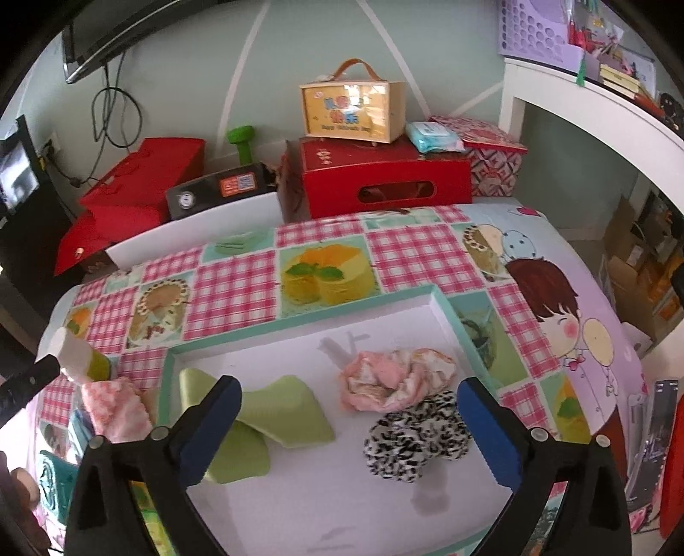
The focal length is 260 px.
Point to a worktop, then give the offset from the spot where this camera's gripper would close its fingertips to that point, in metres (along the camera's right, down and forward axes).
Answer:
(427, 253), offset (0.101, -0.098, 0.190)

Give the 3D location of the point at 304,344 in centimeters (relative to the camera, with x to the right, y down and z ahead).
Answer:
(-4.1, 4.2, 25.2)

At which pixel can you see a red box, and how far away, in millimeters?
(384, 180), 429 millimeters

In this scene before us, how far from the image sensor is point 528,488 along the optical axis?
0.04 metres

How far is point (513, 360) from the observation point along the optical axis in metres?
0.22

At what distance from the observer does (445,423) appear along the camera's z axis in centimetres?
16.4

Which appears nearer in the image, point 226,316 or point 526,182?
point 226,316

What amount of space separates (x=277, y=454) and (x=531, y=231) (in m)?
0.45

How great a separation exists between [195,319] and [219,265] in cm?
8.7

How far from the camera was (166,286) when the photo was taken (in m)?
0.32

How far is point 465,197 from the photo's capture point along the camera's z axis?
461 millimetres

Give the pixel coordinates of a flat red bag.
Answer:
(142, 180)

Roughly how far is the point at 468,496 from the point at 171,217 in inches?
22.77

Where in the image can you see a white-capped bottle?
(73, 356)

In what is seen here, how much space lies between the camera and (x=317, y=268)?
0.31 m

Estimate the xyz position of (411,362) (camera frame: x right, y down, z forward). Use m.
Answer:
(0.052, 0.048, 0.203)

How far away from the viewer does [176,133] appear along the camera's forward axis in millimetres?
472

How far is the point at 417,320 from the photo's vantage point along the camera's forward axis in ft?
0.84

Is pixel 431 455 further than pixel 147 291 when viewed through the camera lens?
No

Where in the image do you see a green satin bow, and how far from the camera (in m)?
(281,410), 0.188 m

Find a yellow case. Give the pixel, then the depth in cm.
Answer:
(353, 111), 42.0 cm

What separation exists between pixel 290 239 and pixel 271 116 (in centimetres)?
41.6

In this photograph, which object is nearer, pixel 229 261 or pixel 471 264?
pixel 471 264
